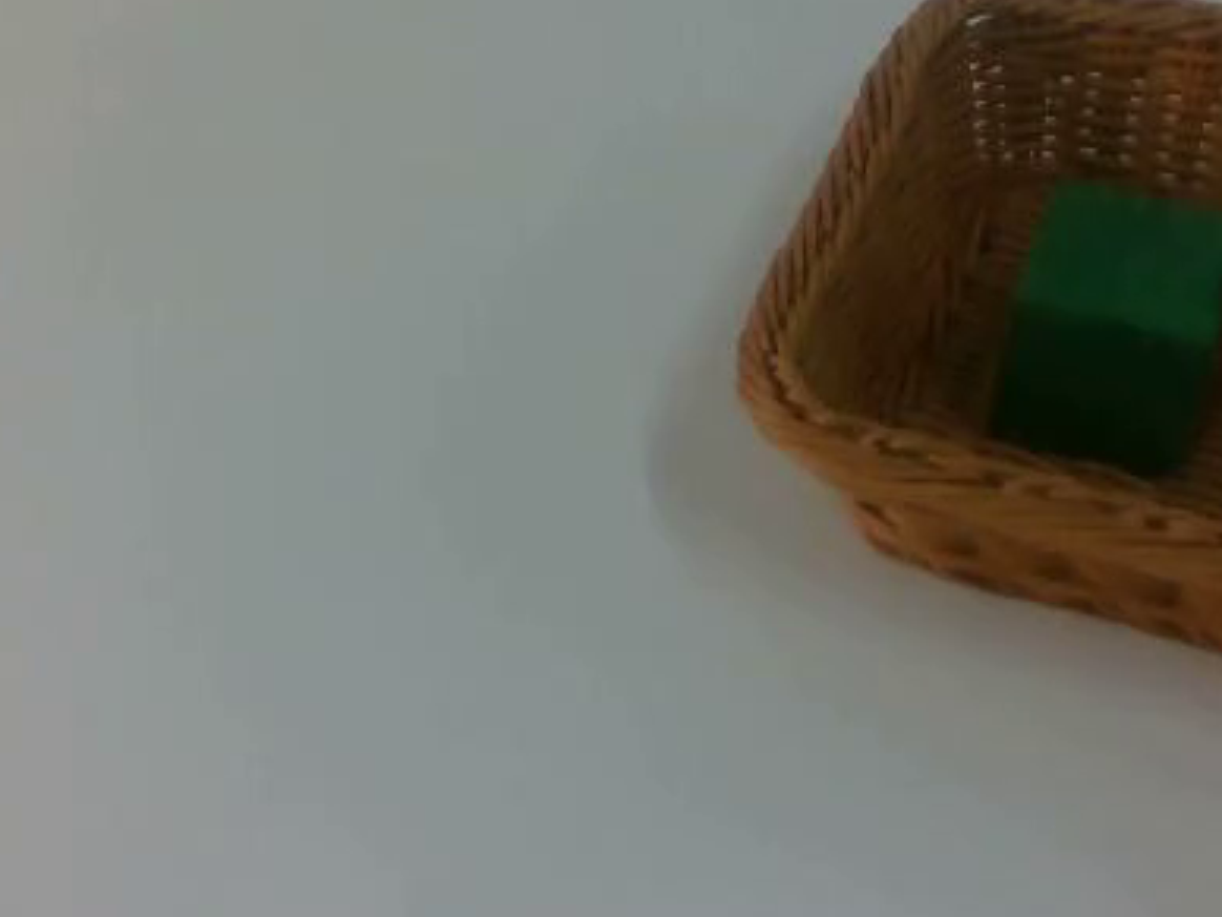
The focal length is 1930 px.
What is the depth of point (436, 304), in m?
0.56
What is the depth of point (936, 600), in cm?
48.8
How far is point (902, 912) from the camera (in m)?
0.43
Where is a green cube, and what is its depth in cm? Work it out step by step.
Location: (1125, 288)
Opposite edges: (1084, 458), (1146, 201)
Span in pixels = sqrt((1146 - 1084)^2 + (458 - 201)^2) = 264 px
Real span: about 6.6 cm
Distance = focal length * real span / span in pixels = 1930 * 6.6 / 264 = 48.2 cm
